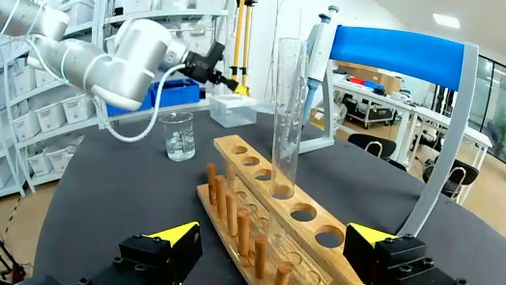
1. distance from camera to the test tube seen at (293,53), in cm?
12.2
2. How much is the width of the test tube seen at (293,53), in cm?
1.9
